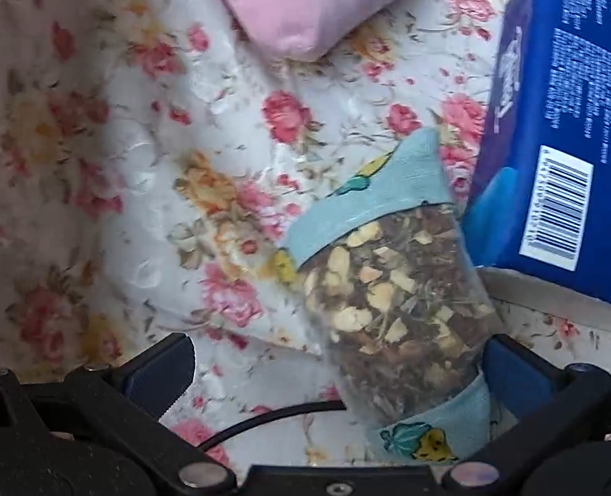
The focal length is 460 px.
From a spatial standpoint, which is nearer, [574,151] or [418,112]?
[574,151]

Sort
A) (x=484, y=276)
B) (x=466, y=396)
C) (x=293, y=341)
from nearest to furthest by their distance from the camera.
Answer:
1. (x=466, y=396)
2. (x=484, y=276)
3. (x=293, y=341)

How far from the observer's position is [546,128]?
0.132 metres

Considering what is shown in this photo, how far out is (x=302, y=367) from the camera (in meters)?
0.174

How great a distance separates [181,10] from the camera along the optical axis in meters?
0.183

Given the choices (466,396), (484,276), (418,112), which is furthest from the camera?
(418,112)

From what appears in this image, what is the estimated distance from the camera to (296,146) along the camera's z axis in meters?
0.188

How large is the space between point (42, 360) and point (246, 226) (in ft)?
0.310

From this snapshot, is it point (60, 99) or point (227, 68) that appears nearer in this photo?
point (60, 99)

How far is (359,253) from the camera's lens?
0.438 ft

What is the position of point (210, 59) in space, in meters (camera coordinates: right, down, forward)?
(-0.043, -0.082, 0.188)

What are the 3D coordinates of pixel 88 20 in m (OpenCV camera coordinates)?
(-0.092, -0.092, 0.159)

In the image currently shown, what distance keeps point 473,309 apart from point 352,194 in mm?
50

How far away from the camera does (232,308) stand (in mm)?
173

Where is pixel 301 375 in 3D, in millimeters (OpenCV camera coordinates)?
(-2, 49, 174)

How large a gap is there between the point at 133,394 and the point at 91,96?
5.02 inches

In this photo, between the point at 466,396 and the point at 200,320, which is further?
the point at 200,320

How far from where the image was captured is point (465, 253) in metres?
0.136

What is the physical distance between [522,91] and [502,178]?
34 millimetres

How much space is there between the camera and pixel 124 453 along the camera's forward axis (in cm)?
6.8

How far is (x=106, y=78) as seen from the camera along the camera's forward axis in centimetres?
16.8

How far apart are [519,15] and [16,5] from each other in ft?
0.646

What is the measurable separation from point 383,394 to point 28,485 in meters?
0.099
